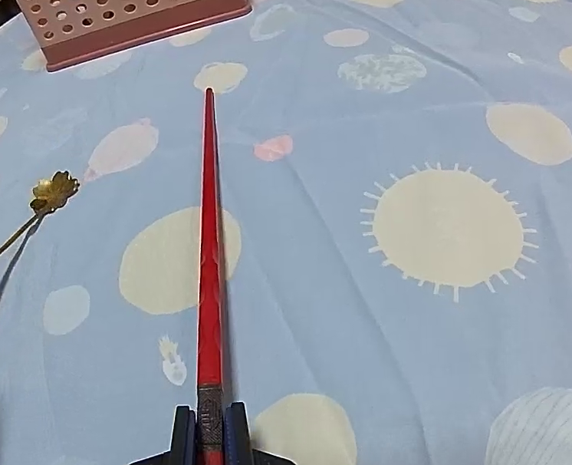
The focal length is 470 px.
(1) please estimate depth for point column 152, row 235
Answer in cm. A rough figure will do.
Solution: 20 centimeters
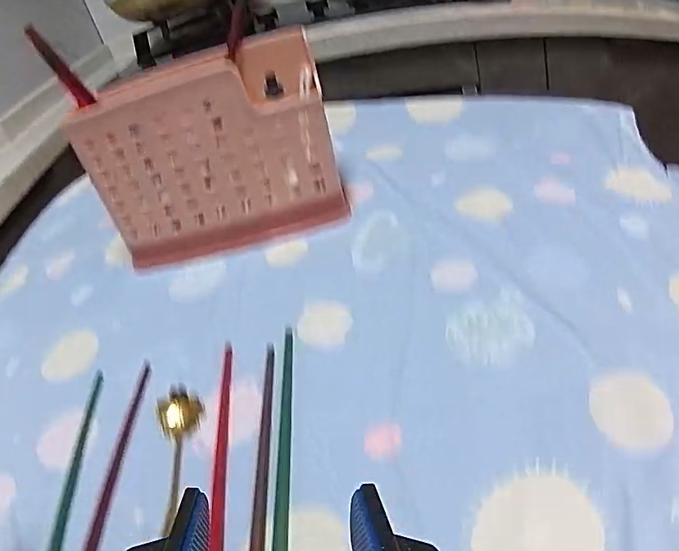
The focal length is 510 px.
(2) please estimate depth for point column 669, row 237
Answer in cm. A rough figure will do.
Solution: 32 centimeters
